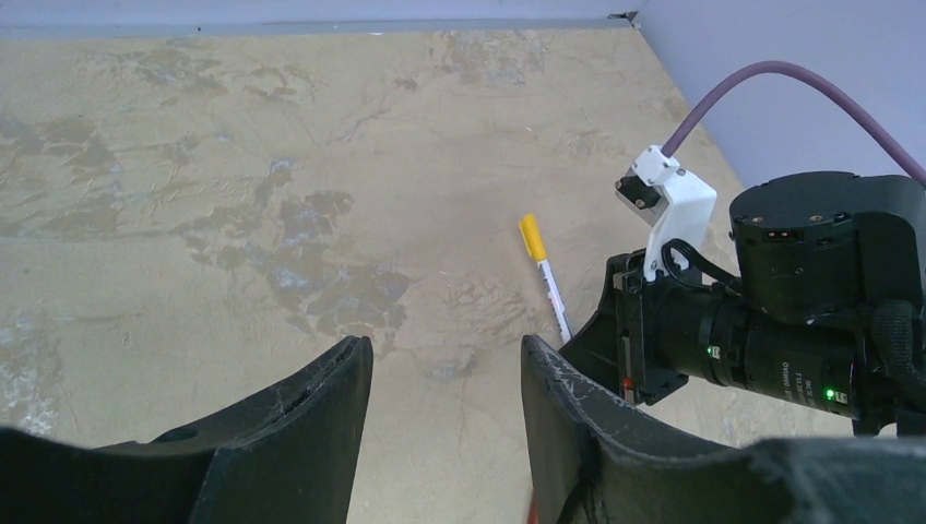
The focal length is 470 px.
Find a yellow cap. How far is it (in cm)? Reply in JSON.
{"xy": [529, 224], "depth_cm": 43.1}
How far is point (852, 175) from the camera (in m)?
0.211
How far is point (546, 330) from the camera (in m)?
0.410
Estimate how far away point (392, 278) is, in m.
0.376
